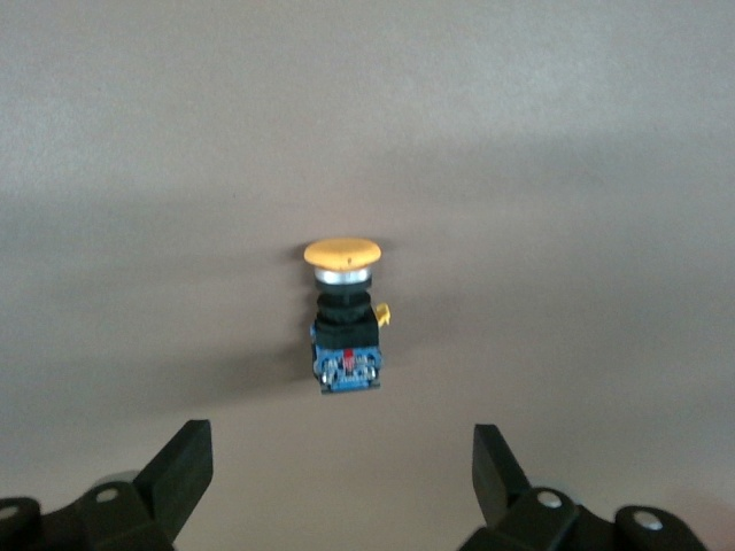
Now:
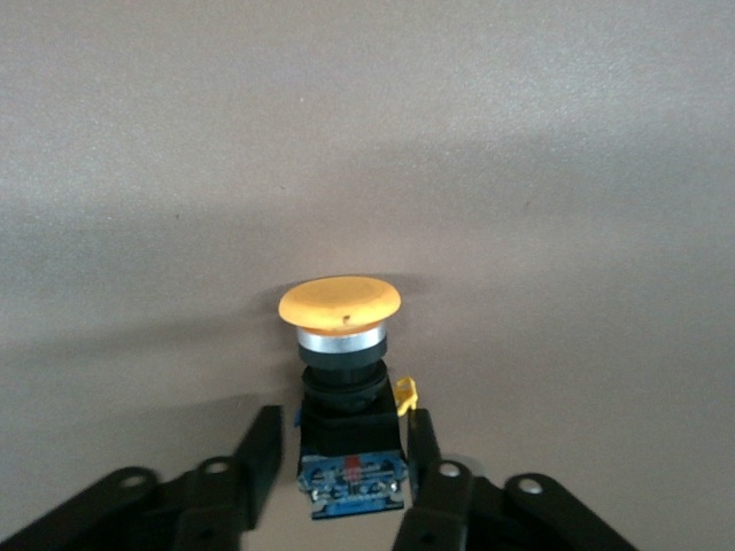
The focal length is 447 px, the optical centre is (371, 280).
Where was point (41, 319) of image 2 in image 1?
[141, 262]
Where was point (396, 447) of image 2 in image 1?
[376, 345]
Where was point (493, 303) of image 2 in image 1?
[440, 259]
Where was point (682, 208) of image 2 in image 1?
[564, 199]
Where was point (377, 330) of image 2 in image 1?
[367, 269]
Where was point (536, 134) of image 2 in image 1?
[470, 149]
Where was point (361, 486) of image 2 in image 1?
[353, 370]
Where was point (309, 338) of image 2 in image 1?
[323, 274]
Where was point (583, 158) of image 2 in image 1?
[500, 165]
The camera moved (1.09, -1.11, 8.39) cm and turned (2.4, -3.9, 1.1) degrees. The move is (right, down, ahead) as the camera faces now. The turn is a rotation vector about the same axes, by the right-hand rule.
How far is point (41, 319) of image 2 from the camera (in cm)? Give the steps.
In image 1: (141, 262)
Lens distortion: small
Without the rotation = (141, 262) rotated by (-2.4, 3.9, -1.1) degrees = (178, 285)
Parallax in x = 178 - 41 = 137 px
Pixels from centre = 178 - 371 = -193 px
Depth = (focal length * move right - pixels from centre * move ahead) / parallax = (447 * 1.09 - (-193) * 8.39) / 137 = (487.23 - (-1619.27)) / 137 = 2106.5 / 137 = 15.4 cm
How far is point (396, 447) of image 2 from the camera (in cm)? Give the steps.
In image 1: (376, 345)
Lens distortion: small
Without the rotation = (376, 345) rotated by (-2.4, 3.9, -1.1) degrees = (408, 364)
Parallax in y = 364 - 447 = -83 px
Pixels from centre = 364 - 280 = 84 px
Depth = (focal length * move down - pixels from centre * move ahead) / parallax = (447 * (-1.11) - 84 * 8.39) / (-83) = (-496.17 - 704.76) / (-83) = -1200.93 / (-83) = 14.5 cm
